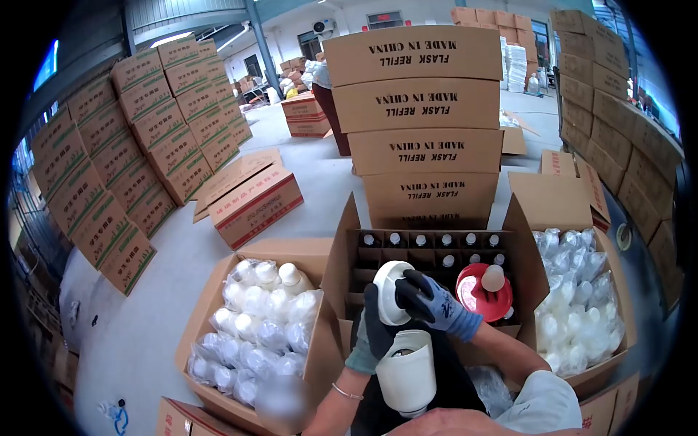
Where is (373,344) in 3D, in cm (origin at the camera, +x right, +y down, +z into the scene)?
(4.2, 21.6, 33.2)

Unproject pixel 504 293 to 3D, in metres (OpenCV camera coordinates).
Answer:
(0.558, 0.274, 0.624)

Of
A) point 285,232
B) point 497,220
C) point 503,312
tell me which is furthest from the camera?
point 285,232

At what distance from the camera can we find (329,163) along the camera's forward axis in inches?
85.53

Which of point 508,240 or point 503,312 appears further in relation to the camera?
point 508,240

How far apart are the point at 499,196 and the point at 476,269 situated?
0.479 meters

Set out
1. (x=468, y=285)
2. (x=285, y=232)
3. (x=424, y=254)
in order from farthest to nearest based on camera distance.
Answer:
(x=285, y=232)
(x=424, y=254)
(x=468, y=285)

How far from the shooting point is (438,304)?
347 millimetres

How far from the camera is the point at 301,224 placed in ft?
5.016

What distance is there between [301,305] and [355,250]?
34.1cm

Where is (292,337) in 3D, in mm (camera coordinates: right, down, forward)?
(-195, 416, 674)

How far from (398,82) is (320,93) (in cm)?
78.3

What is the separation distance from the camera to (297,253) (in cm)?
108.1

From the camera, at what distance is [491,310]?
605 mm

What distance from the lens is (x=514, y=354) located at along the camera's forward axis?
28.0cm

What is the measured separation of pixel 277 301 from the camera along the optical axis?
0.775 m

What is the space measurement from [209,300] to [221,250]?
1067mm

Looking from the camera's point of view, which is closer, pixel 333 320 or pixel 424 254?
pixel 333 320

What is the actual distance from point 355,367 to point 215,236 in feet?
6.501

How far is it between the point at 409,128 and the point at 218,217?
1.344 meters

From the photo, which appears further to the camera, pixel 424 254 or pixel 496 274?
pixel 424 254

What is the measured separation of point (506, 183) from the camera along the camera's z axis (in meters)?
0.878

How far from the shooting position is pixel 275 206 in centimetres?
159.2
